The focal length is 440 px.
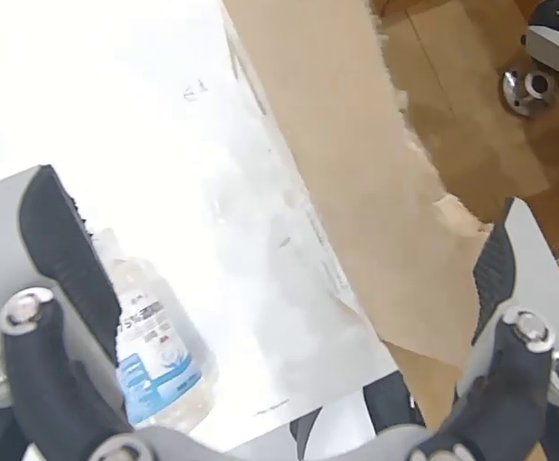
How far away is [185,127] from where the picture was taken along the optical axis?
15.94 inches

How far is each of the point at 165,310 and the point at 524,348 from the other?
35.6cm

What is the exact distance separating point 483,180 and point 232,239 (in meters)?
0.250

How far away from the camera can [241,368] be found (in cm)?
40.6

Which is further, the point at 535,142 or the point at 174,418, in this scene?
the point at 535,142

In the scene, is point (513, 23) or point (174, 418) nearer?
point (174, 418)

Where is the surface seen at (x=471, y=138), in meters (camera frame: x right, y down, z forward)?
(0.190, -0.090, 0.415)

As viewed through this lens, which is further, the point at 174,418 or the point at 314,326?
the point at 314,326

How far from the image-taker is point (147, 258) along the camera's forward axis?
0.402m

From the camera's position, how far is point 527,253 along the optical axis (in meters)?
0.105

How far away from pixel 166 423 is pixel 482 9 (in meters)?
0.479

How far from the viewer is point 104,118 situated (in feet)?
1.315

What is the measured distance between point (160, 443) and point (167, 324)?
309mm

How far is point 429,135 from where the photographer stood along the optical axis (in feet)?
1.355

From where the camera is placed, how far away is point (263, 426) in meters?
0.406

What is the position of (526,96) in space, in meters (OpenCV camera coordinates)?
(0.242, -0.130, 0.403)

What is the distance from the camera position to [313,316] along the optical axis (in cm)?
41.0

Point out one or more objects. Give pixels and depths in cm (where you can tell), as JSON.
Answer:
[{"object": "round metal flange", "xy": [524, 89], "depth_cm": 40.5}, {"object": "cardboard box", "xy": [304, 60]}, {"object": "small clear plastic bottle", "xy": [156, 351]}]
